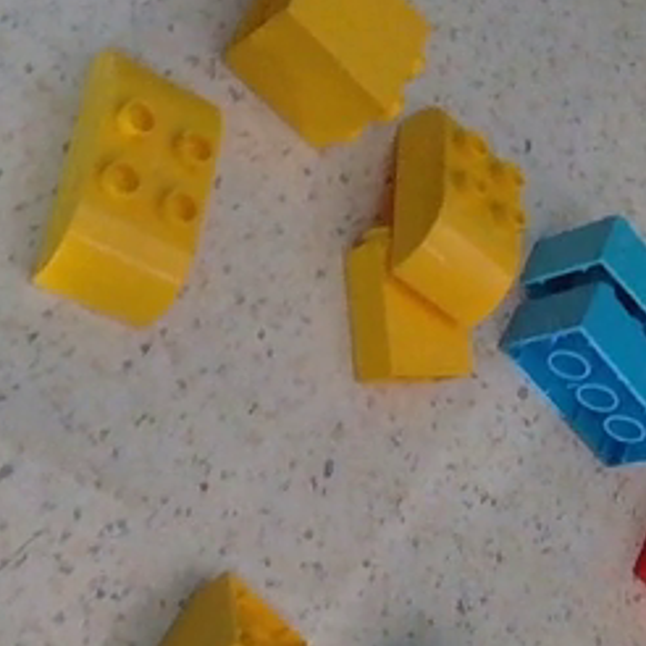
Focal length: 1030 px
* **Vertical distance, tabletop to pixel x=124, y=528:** 0.0 centimetres
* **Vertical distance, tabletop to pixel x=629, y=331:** 3.2 centimetres
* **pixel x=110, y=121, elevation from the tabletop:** 1.8 centimetres
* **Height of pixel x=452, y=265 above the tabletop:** 3.0 centimetres
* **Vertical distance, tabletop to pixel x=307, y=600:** 0.0 centimetres
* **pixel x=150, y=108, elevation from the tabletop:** 2.1 centimetres
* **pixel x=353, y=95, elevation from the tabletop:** 2.5 centimetres
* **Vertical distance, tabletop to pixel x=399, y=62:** 3.1 centimetres
